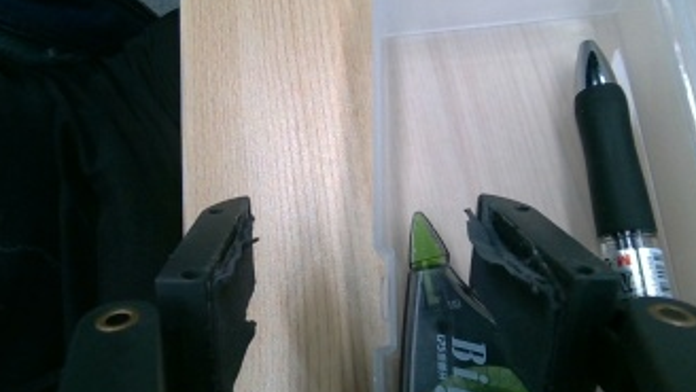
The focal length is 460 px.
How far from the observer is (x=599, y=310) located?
6.8 cm

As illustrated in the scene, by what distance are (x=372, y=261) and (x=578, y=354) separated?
6.1cm

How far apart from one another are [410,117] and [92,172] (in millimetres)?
133

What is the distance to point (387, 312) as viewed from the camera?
0.119 metres

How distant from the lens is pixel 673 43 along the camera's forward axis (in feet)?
0.428

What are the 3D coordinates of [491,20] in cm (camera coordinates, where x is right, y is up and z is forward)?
(4.3, 5.4, 14.2)

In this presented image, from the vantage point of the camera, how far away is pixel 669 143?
12.2 centimetres

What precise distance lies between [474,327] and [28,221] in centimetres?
15.6

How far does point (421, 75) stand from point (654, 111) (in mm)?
62

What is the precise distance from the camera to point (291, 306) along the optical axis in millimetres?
123

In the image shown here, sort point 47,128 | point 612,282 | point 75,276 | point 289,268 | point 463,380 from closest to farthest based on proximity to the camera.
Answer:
point 612,282 < point 463,380 < point 289,268 < point 75,276 < point 47,128

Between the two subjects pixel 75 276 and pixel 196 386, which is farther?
pixel 75 276

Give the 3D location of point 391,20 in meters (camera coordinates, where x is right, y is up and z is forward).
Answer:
(0.014, 0.056, 0.148)

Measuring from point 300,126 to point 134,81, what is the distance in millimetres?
151

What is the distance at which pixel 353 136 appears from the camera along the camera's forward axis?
0.449ft

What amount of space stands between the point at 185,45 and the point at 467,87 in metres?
0.097

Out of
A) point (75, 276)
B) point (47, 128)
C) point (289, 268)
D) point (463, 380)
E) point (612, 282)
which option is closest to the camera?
point (612, 282)

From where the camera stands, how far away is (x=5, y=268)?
147 millimetres

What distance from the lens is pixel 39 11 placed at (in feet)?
0.810

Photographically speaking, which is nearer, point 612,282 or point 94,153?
point 612,282

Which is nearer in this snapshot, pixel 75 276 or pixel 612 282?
pixel 612 282

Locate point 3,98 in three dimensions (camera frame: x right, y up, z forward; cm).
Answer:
(-14.5, 4.1, 18.5)

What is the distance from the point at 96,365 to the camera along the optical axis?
57mm
